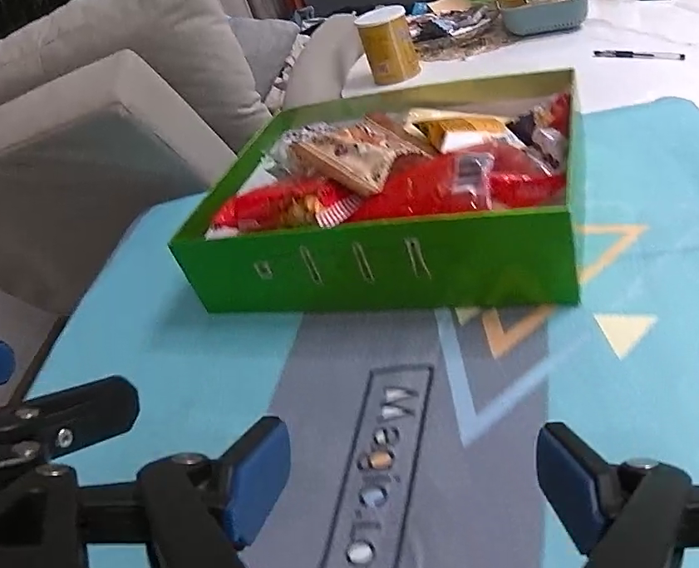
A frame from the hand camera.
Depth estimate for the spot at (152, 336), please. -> 47.8 cm
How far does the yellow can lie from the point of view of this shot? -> 95.8 cm
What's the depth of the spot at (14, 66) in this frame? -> 63.7 cm
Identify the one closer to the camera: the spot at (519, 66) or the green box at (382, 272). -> the green box at (382, 272)
